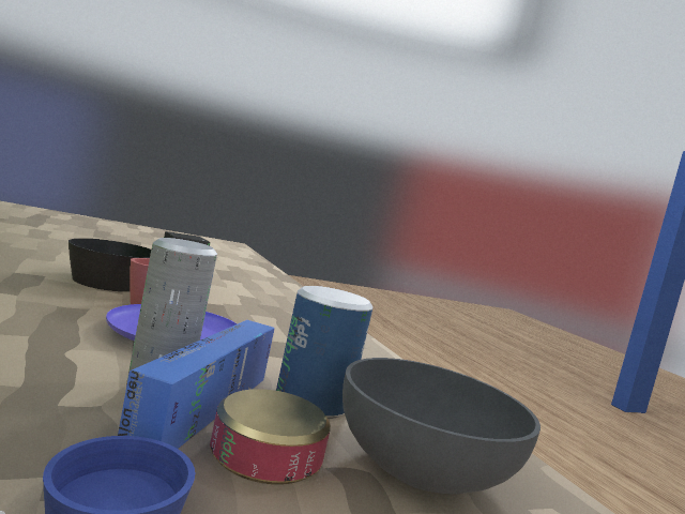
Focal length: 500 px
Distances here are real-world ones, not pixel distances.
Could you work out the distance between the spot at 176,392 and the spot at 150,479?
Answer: 0.053 metres.
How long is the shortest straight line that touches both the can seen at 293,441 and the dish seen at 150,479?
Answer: 0.034 metres.
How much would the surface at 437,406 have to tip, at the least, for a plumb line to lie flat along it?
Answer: 30°.
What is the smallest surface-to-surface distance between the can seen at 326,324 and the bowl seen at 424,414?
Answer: 0.017 metres.
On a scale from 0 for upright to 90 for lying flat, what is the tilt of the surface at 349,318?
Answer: 0°.
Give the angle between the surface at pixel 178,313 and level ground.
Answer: 90°.
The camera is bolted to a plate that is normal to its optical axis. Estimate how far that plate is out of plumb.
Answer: 5°.
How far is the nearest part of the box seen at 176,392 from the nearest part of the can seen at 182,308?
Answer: 0.004 metres.
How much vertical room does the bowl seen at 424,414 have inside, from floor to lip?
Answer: 0.064 metres.
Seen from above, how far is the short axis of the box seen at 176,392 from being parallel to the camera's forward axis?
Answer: 78°.
